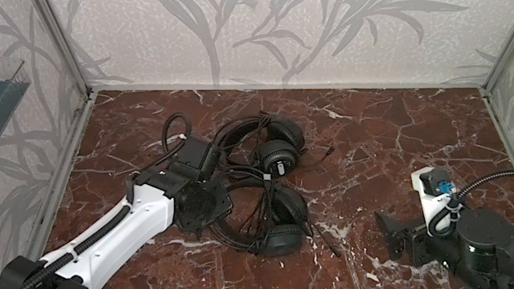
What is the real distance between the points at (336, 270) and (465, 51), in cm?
72.1
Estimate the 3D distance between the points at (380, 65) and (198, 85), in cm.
53.9
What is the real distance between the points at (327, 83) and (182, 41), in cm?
44.0
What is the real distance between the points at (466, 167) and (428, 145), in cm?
10.4
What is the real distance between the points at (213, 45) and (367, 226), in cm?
62.2
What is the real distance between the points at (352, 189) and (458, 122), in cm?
37.7
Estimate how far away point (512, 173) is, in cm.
55.6
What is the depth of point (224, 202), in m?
0.781
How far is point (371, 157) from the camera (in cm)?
108.7
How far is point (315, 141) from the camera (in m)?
1.120
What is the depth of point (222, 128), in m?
1.108
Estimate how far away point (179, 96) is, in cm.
122.0
